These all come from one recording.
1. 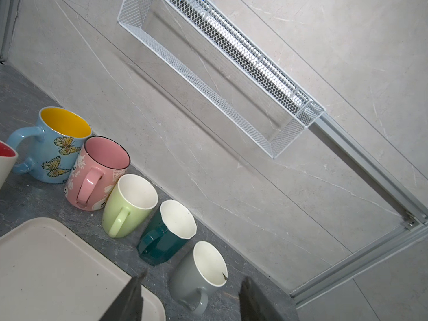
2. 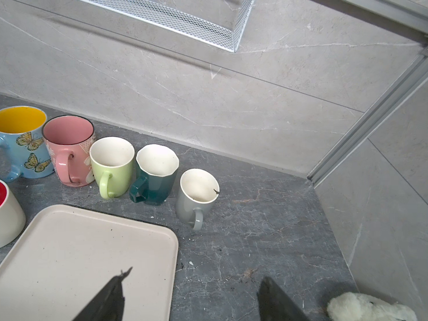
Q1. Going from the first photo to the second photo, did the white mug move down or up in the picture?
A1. up

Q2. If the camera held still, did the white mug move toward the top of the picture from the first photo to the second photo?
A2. yes

